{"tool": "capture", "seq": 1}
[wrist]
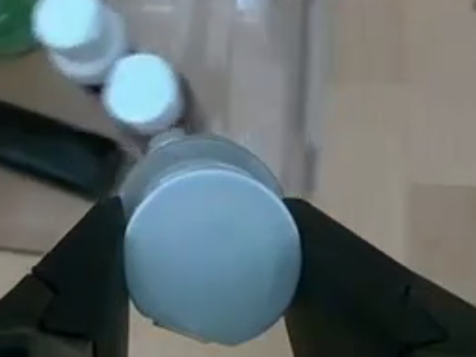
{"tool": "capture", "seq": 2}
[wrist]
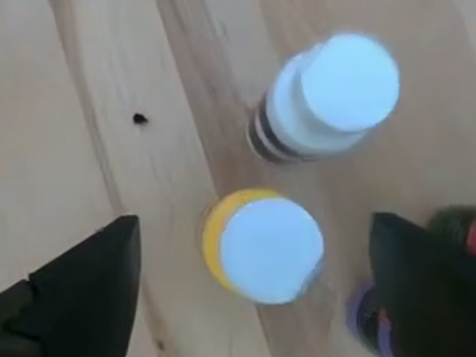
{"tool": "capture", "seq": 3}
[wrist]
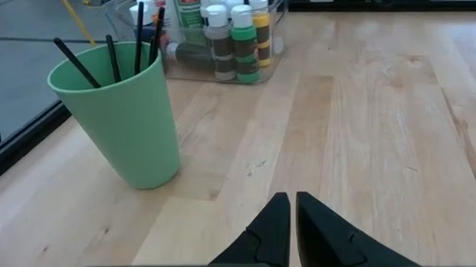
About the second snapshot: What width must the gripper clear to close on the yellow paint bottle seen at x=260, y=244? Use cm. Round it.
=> approximately 3 cm
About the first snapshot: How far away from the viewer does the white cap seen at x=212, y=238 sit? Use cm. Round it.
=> approximately 8 cm
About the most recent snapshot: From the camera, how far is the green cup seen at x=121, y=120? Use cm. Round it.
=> approximately 23 cm
